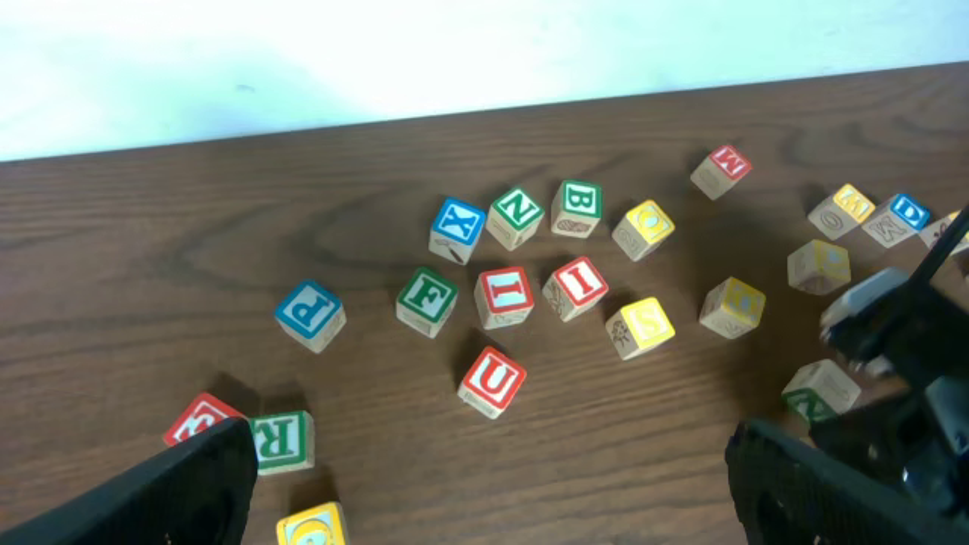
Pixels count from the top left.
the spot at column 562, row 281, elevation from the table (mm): 30
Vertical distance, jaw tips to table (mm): 222
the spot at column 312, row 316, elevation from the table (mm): 31
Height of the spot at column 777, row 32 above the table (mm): 61
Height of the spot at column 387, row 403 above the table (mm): 0
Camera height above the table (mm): 321
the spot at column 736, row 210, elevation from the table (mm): 0
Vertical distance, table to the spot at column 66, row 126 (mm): 23
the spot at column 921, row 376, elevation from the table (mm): 135
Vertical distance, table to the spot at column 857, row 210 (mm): 31
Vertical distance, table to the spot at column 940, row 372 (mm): 139
